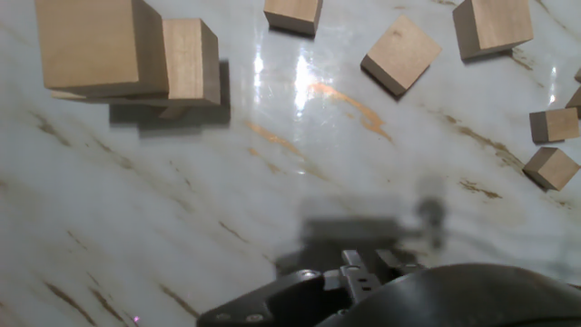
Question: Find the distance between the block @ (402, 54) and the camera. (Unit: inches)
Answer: 14.7

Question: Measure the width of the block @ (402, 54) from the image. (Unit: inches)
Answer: 2.3

